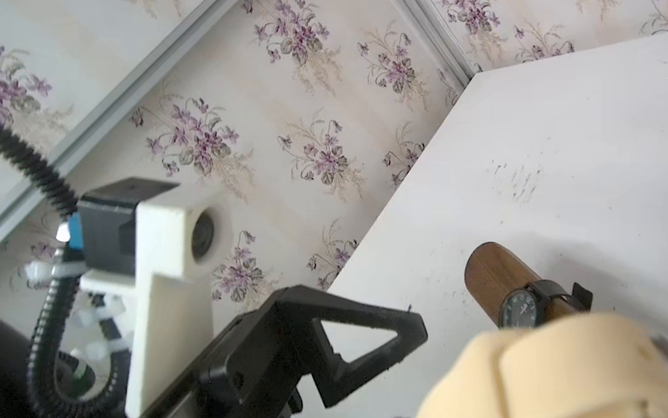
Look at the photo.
Q1. camera-to-spot at column 289, row 56 minus camera-to-spot at column 55, row 404? Use a full sentence.
A1. How much farther the spot at column 289, row 56 is than the spot at column 55, row 404 from the camera: 0.536 m.

Q2. Are the camera and the spot at column 194, row 247 more than 0.12 m apart?
A2. Yep.

Q3. Of the spot at column 306, row 174 and the spot at column 566, row 232, which lies nearer to the camera? Use a full sentence.
A3. Checking the spot at column 306, row 174 against the spot at column 566, row 232, the one with less depth is the spot at column 566, row 232.

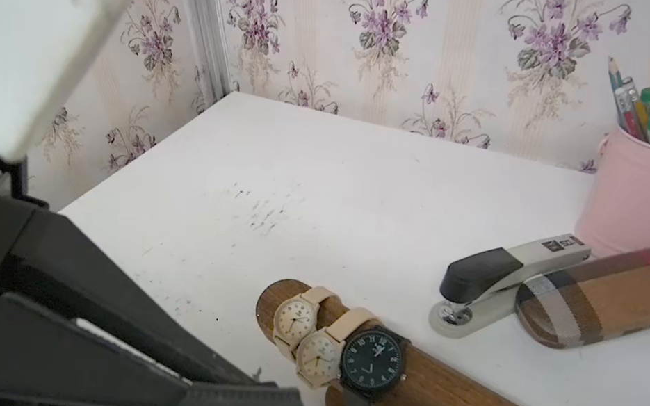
Q4. camera-to-spot at column 484, row 64 minus camera-to-spot at column 475, row 240? Use a full sentence.
A4. How much farther the spot at column 484, row 64 is than the spot at column 475, row 240 from the camera: 0.126 m.

Q5. Are the camera and the spot at column 247, row 68 more than 0.4 m apart?
A5. Yep.

Q6. Of the spot at column 44, row 383 and the spot at column 271, row 97, which lies nearer to the camera? Use a full sentence.
A6. Checking the spot at column 44, row 383 against the spot at column 271, row 97, the one with less depth is the spot at column 44, row 383.

